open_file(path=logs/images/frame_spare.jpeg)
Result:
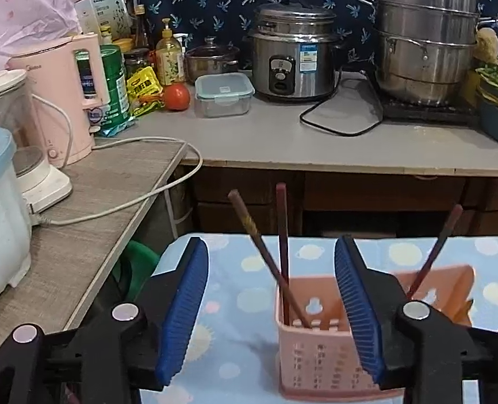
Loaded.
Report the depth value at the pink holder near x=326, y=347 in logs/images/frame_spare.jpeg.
0.277 meters

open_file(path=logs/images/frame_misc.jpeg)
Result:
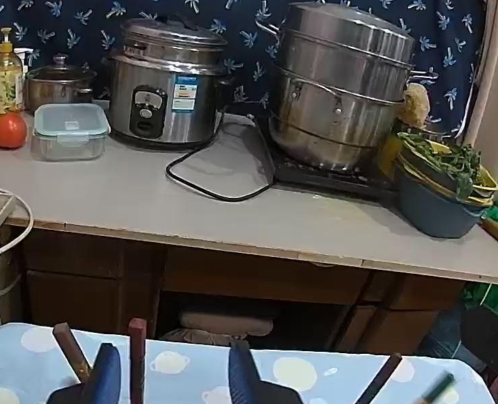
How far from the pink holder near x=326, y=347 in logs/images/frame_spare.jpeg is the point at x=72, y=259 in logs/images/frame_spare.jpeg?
0.358 meters

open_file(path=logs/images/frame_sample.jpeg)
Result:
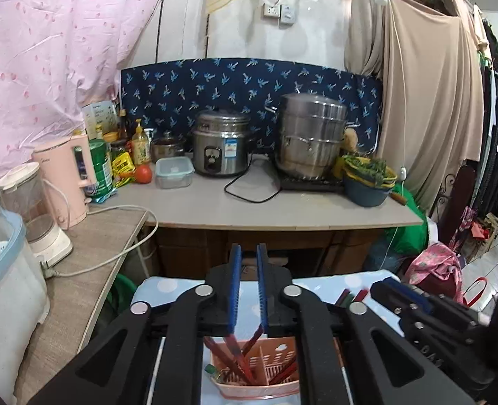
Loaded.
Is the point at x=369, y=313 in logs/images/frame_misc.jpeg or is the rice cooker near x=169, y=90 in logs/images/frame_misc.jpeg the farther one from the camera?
the point at x=369, y=313 in logs/images/frame_misc.jpeg

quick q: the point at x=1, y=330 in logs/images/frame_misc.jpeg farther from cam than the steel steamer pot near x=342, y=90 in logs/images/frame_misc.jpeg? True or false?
false

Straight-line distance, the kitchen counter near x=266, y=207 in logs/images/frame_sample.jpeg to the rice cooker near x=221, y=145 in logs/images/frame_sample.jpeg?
0.302 meters

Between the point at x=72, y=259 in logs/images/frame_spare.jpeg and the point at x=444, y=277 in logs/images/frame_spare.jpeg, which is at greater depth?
the point at x=72, y=259 in logs/images/frame_spare.jpeg

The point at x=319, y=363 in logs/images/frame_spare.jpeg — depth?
0.297 meters

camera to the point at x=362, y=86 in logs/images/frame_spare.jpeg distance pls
1.061 meters

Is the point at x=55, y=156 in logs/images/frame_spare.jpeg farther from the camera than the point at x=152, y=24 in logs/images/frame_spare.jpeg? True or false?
false

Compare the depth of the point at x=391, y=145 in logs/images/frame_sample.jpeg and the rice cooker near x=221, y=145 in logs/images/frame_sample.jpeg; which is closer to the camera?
the rice cooker near x=221, y=145 in logs/images/frame_sample.jpeg

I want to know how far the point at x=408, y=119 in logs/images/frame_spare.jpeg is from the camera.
0.833 meters

